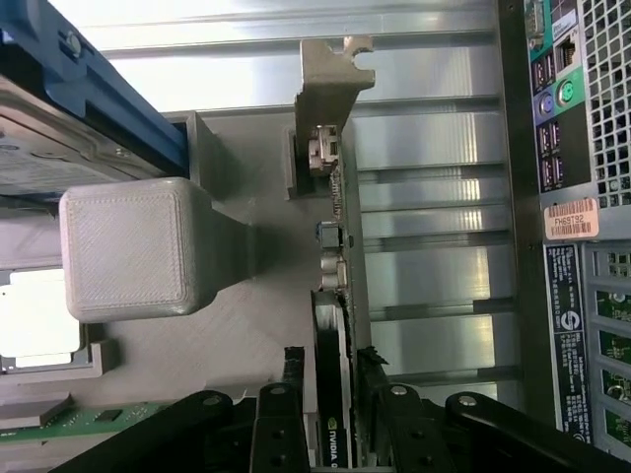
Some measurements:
Could you estimate how much farther point (x=269, y=294) is from the camera than point (x=298, y=440)? -> ~5.5 inches
Range to point (x=436, y=276)? -> ~9.0 inches
Along the viewing direction, how far away is point (x=360, y=315)? -> ~8.8 inches
Checking: how far is point (x=360, y=315) from point (x=498, y=241)? -> ~3.7 inches
I want to know how far point (x=34, y=244) is from the camera. -> ~8.5 inches
Which of these two is further from the camera: point (x=545, y=447), point (x=498, y=241)? -> Point (x=498, y=241)
